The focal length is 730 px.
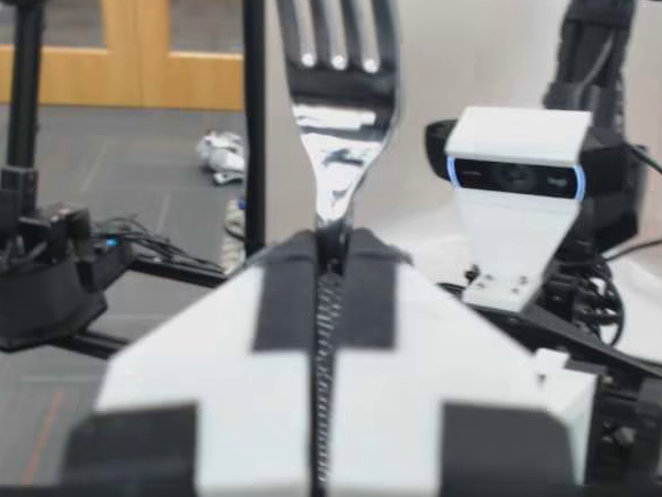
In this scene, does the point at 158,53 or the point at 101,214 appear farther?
the point at 158,53

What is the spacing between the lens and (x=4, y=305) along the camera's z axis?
2.377ft

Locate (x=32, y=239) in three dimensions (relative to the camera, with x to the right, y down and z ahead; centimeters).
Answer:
(-29.6, -0.9, 72.2)

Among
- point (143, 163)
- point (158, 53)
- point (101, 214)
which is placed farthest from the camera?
point (158, 53)

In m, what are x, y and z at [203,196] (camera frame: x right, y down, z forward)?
(-0.494, -0.200, 2.836)

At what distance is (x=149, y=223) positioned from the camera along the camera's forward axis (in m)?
2.593

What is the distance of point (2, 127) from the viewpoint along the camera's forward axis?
129.42 inches

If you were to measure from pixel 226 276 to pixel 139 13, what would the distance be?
3113mm

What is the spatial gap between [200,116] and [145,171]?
2.678 feet

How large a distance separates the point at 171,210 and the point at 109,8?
57.34 inches

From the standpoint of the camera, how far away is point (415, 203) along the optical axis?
90.3cm

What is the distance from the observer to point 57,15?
4188 mm

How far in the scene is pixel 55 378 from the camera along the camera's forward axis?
71.37 inches

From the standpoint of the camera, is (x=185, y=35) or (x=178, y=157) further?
(x=185, y=35)

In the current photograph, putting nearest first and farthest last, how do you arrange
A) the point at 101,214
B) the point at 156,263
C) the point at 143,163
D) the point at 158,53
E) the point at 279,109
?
the point at 279,109, the point at 156,263, the point at 101,214, the point at 143,163, the point at 158,53

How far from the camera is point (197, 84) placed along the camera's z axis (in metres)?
3.826

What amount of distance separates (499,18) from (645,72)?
0.166 metres

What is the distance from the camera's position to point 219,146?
3.030 m

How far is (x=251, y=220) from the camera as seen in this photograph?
824mm

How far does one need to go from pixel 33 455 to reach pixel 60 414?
0.132 meters

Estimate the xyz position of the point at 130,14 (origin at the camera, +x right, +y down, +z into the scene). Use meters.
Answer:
(-0.994, -1.161, 3.621)

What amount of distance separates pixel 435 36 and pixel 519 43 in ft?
0.299
